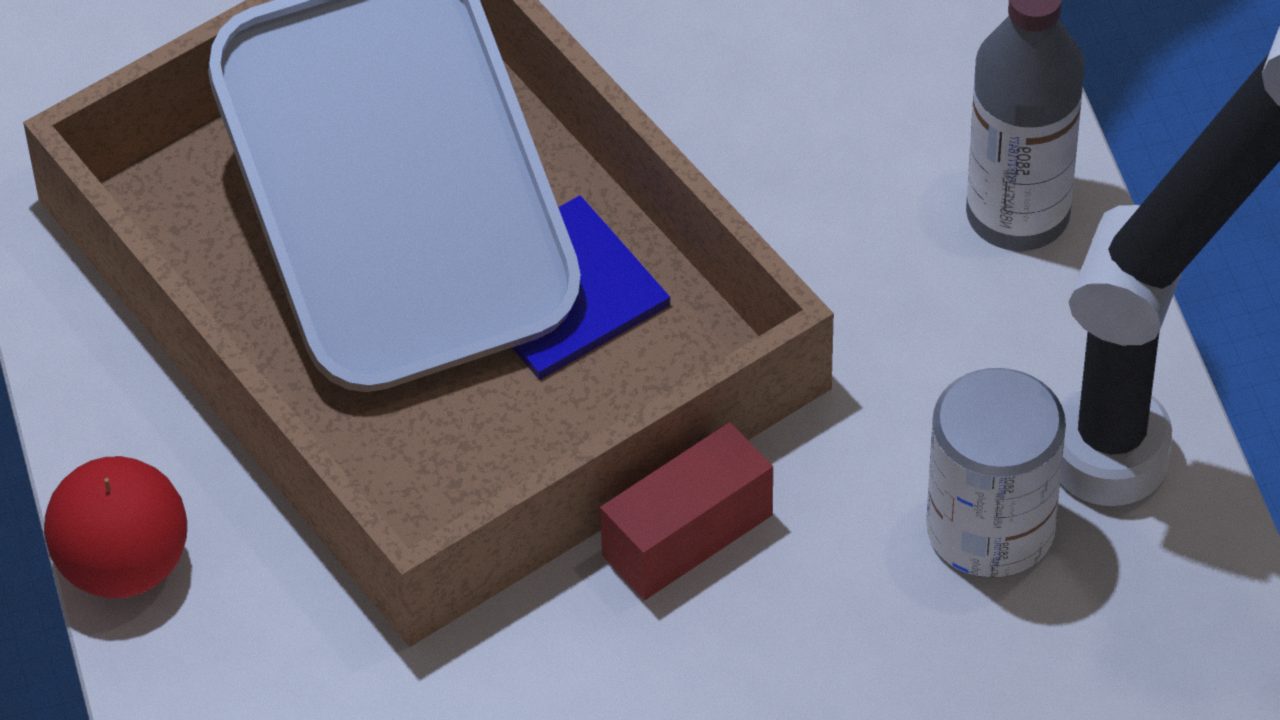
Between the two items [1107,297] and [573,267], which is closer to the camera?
[1107,297]

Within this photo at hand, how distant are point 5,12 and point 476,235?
14.60 inches

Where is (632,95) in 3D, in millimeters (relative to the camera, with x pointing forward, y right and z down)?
(2846, -5, -163)

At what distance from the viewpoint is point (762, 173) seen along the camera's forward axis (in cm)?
280.9

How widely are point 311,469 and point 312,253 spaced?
6.71 inches

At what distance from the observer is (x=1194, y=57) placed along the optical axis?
3.791 metres

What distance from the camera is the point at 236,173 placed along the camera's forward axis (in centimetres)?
281.2

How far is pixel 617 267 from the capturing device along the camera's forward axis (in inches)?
108.42

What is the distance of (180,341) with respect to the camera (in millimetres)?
2697

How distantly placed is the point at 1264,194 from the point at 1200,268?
3.65 inches

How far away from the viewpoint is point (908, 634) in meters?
2.613

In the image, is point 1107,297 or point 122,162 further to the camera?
point 122,162

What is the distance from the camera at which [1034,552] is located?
2.622 metres

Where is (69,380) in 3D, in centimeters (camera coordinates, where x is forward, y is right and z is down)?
(272.7, -33.6, 1.2)

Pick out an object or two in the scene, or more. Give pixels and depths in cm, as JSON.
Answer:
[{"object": "block", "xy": [687, 511], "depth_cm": 260.5}, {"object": "bottle", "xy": [1024, 128], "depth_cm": 267.6}]

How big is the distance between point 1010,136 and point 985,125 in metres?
0.018

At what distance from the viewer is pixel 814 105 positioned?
2839 millimetres
